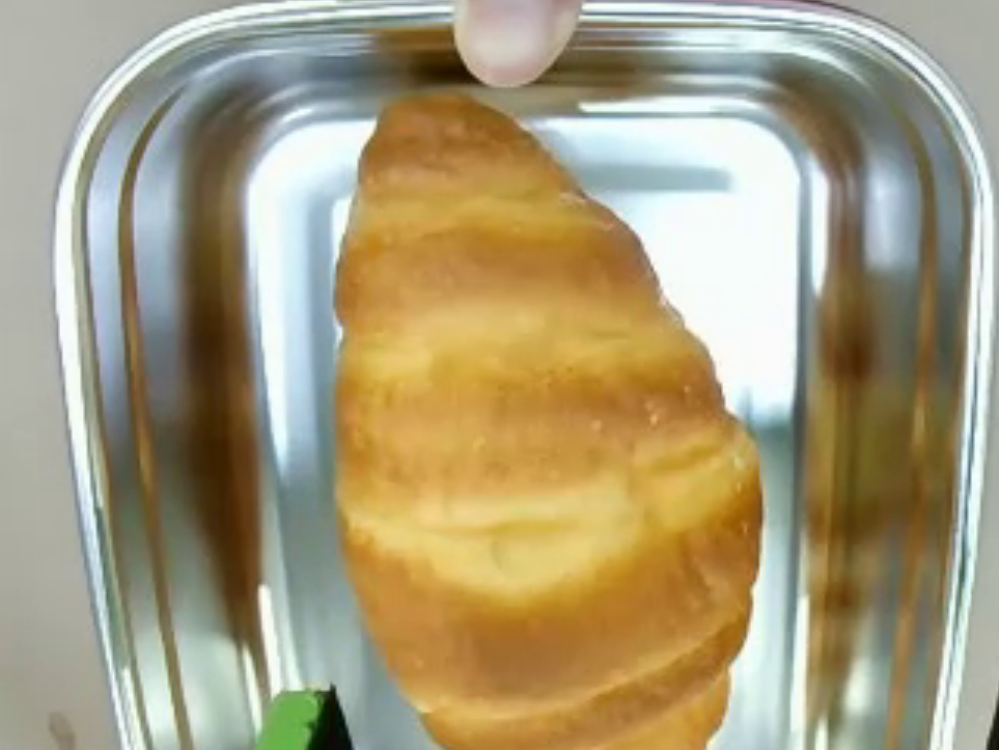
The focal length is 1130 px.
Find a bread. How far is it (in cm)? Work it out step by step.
Location: (546, 468)
Endpoints: (337, 497), (760, 497)
Span in pixels = 760 - 337 = 423 px
True span ≈ 6.5 cm
Depth = focal length * true span / span in pixels = 1130 * 6.5 / 423 = 17.4 cm
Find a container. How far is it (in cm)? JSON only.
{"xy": [782, 147], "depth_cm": 18.9}
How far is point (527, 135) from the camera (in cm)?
17.6
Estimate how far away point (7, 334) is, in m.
0.199
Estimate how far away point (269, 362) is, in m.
0.197
